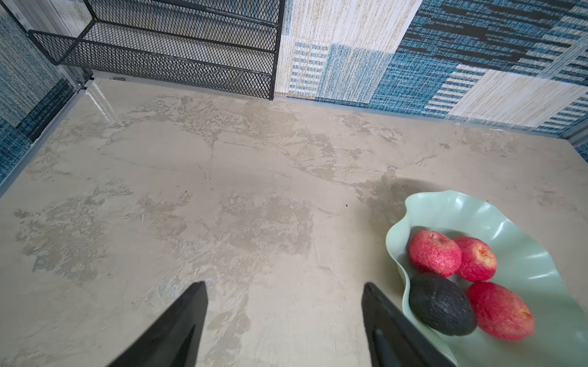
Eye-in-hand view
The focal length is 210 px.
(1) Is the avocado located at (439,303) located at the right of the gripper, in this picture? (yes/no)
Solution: yes
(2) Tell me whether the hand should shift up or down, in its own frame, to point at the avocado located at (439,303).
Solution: down
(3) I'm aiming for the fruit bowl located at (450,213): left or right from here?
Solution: right
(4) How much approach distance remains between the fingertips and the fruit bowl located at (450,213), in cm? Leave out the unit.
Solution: 18.6
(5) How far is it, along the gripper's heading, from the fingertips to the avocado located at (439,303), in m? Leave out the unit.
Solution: 0.076
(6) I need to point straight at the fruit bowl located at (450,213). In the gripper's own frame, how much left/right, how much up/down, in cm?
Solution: right by 25.2 and down by 9.4
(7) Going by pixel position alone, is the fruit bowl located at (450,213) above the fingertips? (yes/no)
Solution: yes
